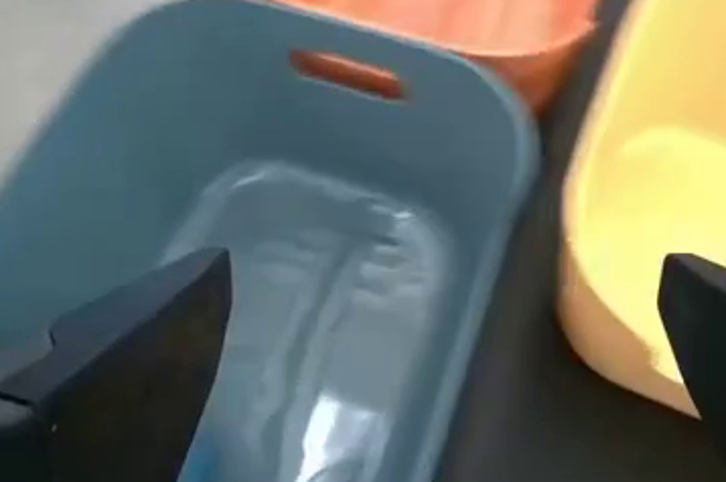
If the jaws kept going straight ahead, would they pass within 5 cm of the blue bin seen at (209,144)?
no
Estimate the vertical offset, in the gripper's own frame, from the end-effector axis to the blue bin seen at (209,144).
Go 53 mm down.
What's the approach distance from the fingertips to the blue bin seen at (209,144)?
Estimated 241 mm.
